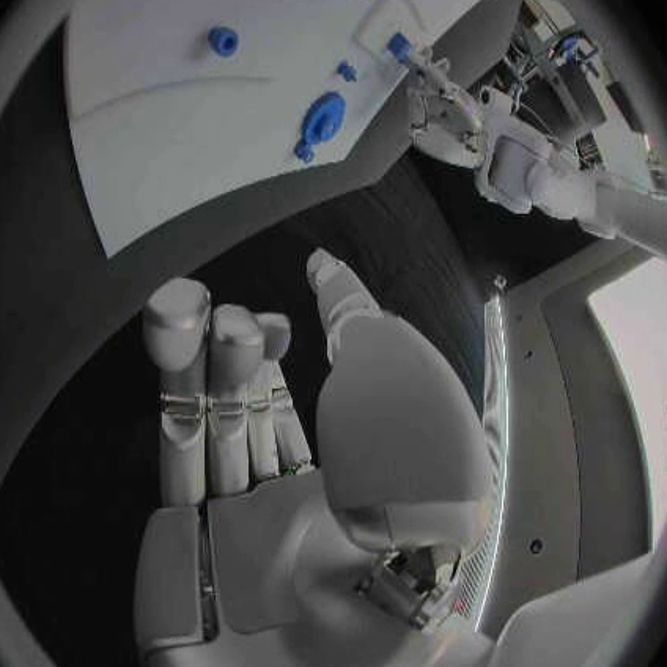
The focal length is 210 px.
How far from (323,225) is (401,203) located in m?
0.936

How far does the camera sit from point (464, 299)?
2040mm

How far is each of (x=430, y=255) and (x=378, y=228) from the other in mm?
686

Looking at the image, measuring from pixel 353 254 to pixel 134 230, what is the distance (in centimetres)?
101.0

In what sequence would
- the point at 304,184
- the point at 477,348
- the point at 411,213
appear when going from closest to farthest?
the point at 304,184, the point at 411,213, the point at 477,348

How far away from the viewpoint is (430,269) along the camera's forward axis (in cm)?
160.9

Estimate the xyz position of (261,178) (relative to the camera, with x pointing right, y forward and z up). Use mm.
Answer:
(-84, 225, 153)

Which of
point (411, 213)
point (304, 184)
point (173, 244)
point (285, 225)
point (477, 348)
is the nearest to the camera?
point (173, 244)

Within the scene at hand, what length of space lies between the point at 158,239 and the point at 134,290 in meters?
0.060

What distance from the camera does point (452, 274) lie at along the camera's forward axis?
1.932m

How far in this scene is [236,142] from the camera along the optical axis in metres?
0.149

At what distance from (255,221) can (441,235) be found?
2.190 metres

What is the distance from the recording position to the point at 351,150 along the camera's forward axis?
35.9cm

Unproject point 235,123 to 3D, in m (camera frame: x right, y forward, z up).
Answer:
(-0.076, 0.130, 0.140)

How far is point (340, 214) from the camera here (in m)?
1.065

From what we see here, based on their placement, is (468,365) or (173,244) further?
(468,365)

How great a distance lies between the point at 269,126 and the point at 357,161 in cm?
32.5

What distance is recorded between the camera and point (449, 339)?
1.601 m

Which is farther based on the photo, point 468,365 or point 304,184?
point 468,365

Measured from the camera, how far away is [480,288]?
250.7 cm

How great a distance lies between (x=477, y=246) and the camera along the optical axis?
2.338m

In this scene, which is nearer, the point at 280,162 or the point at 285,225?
the point at 280,162

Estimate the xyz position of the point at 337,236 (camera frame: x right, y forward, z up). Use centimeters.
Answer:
(2.3, 101.5, 38.4)
